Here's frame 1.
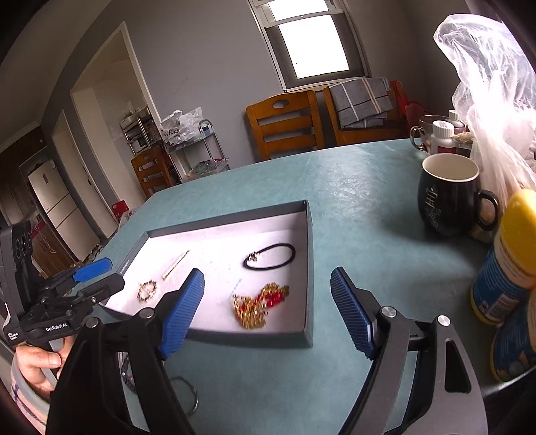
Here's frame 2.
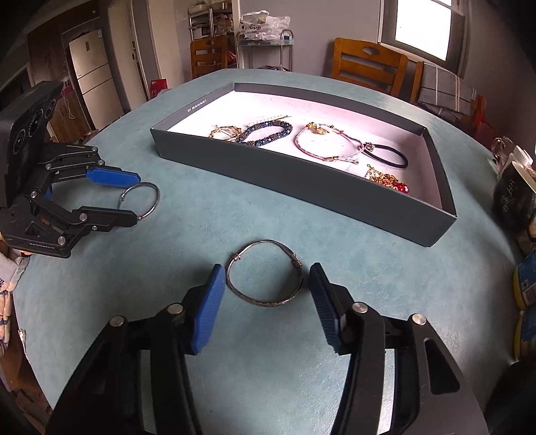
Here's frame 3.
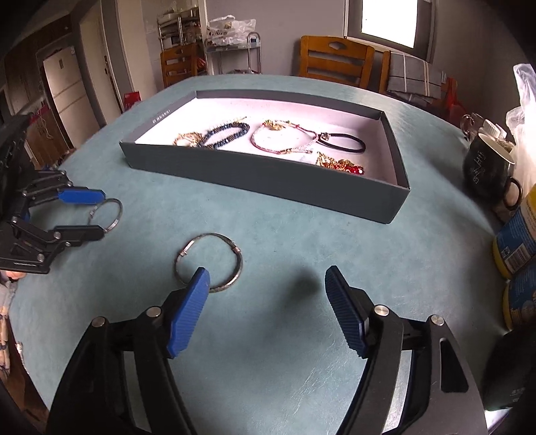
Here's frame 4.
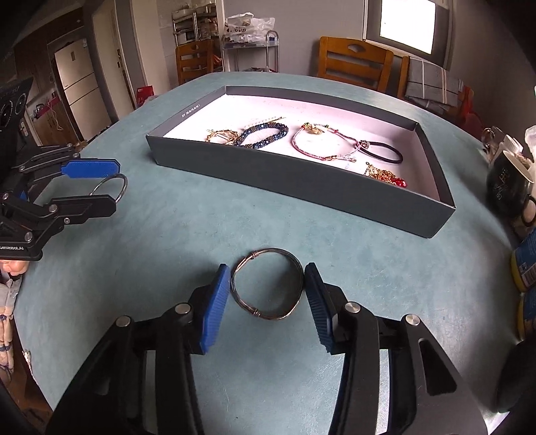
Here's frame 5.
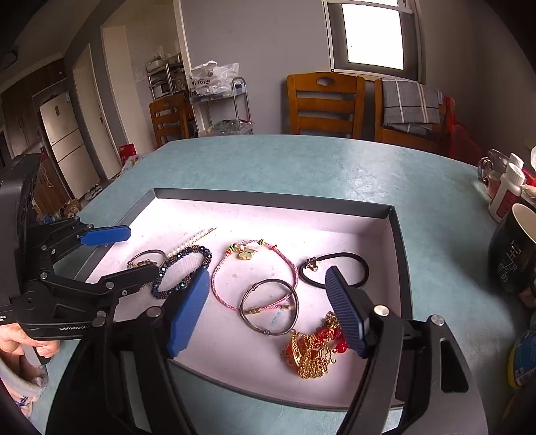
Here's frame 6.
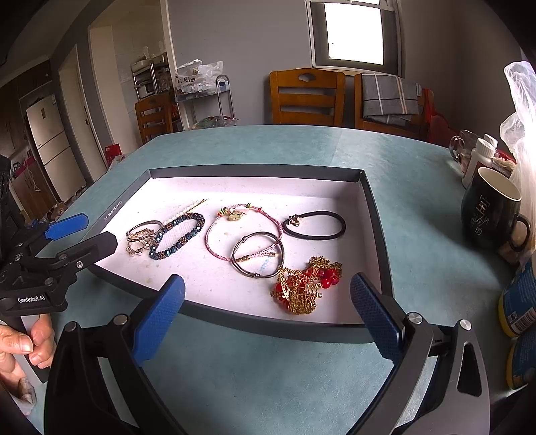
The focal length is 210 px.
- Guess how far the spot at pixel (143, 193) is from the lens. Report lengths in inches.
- 10.4 inches
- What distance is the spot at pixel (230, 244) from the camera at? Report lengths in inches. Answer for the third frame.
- 5.8 inches
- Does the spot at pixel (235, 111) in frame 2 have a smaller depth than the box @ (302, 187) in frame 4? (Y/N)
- N
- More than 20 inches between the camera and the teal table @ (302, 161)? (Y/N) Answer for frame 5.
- N
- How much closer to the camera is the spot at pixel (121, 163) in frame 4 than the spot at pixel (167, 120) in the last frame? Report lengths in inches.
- 42.2 inches
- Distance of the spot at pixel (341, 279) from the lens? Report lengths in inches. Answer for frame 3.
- 3.9 inches
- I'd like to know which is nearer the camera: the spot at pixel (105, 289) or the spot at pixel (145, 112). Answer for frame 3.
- the spot at pixel (105, 289)
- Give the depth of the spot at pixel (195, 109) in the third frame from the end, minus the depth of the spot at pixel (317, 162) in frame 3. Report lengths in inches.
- 2.3 inches
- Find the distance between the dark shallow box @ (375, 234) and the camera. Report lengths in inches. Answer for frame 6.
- 5.8 inches
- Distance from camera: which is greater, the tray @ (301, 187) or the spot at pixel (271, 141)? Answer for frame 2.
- the spot at pixel (271, 141)
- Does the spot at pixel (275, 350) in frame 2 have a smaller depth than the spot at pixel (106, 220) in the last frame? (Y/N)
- Y
